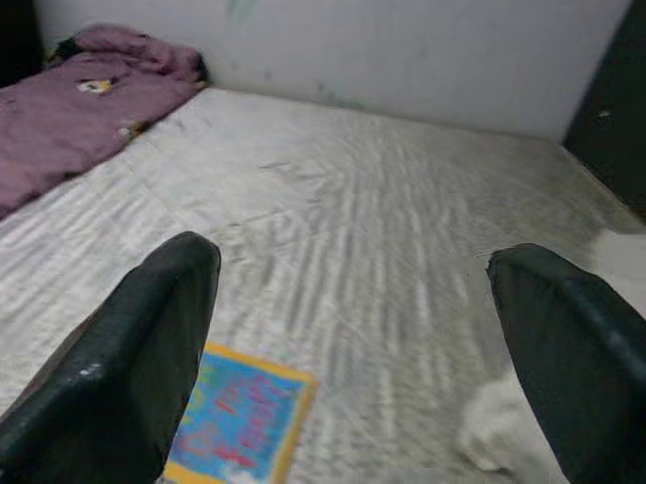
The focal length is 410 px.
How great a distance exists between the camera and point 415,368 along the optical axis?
532 mm

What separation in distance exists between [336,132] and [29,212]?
0.754m

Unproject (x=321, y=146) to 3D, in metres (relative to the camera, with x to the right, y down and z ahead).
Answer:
(0.000, -0.236, 1.074)

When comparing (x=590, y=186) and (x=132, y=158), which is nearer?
(x=132, y=158)

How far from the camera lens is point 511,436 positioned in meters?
0.412

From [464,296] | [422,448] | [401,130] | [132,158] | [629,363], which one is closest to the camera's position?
[629,363]

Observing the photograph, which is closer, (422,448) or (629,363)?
(629,363)

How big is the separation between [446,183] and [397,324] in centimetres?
51.0

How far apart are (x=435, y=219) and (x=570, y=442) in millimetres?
800

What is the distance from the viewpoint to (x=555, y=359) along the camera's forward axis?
7.6 cm

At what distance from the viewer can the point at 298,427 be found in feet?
1.452

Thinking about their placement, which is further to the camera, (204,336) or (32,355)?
(32,355)

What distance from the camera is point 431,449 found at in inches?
17.54

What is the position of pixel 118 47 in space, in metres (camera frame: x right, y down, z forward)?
(-0.628, -0.588, 1.281)

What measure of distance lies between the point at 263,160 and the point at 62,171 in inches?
15.97

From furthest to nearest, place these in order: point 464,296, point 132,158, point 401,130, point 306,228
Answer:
point 401,130, point 132,158, point 306,228, point 464,296

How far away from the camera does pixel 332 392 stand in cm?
48.7

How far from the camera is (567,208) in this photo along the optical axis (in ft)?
3.175

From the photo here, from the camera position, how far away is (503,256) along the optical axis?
0.098 m

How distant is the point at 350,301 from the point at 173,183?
458mm

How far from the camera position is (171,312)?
0.071 metres

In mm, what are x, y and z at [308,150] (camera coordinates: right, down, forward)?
(-34, -220, 1046)

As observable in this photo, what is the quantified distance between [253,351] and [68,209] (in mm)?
456
